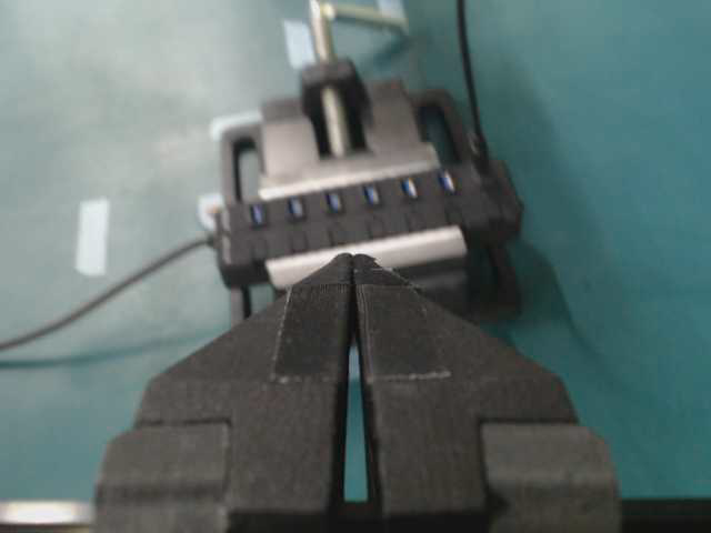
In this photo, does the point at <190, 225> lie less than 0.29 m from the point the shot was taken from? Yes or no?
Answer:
no
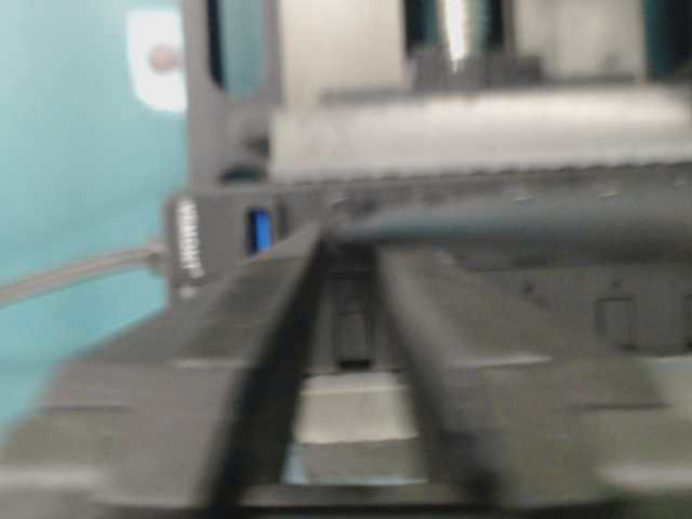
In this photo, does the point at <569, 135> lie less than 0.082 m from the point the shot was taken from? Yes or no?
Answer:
no
